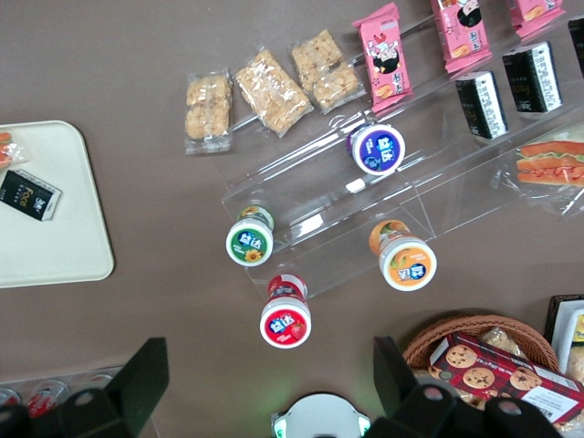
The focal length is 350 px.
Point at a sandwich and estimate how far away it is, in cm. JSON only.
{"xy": [552, 163], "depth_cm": 36.8}
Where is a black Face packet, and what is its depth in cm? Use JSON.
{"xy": [27, 193], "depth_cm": 53.6}
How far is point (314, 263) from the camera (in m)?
0.600
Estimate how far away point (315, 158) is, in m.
0.550
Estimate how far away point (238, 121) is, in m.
0.532
